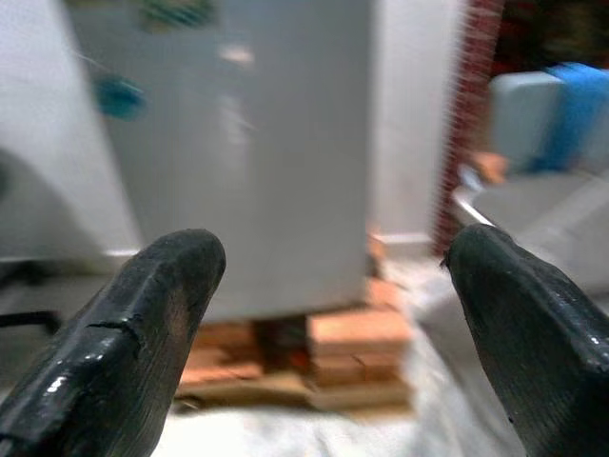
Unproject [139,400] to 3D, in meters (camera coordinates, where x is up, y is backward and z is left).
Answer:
(-0.029, -0.063, 0.027)

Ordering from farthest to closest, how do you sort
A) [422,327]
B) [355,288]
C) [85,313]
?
[422,327] → [355,288] → [85,313]

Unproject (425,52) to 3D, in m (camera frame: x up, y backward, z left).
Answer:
(0.430, -0.953, -0.305)

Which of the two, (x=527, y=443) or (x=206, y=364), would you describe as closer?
(x=527, y=443)

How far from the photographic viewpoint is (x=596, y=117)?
0.83 m

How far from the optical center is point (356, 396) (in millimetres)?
838

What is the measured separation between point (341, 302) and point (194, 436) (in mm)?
433

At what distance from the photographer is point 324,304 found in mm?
841

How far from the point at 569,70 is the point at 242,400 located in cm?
103.3

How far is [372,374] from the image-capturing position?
0.84m

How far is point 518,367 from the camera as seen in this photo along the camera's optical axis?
2.87 inches

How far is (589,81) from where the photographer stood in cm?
80.8

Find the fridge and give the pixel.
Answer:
(246, 144)

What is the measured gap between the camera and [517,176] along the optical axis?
949 mm

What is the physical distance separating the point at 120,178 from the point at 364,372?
0.63m

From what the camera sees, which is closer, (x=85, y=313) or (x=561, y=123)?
(x=85, y=313)

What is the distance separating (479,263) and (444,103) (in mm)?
1044

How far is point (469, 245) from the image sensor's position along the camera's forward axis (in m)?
0.09
